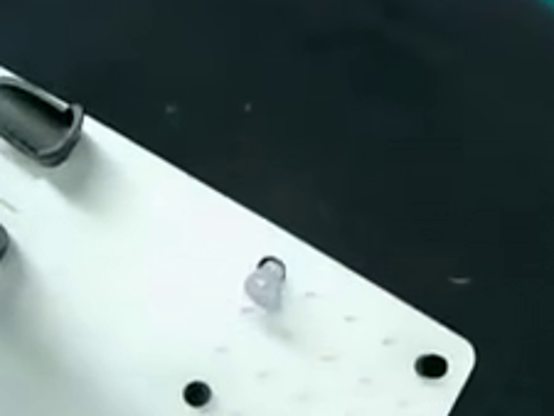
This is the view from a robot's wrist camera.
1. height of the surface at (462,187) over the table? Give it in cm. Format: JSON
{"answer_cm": 0.0}
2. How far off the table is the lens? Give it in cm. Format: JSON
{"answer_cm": 23.1}
